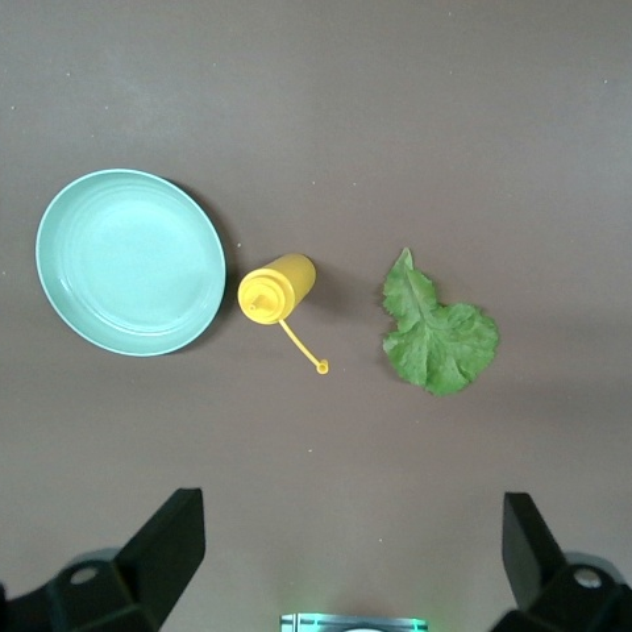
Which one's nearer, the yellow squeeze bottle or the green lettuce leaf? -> yellow squeeze bottle
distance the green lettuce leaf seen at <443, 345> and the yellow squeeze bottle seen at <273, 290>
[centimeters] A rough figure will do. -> 23
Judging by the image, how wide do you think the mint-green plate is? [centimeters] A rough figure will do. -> 20
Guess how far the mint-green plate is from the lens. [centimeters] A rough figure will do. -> 55
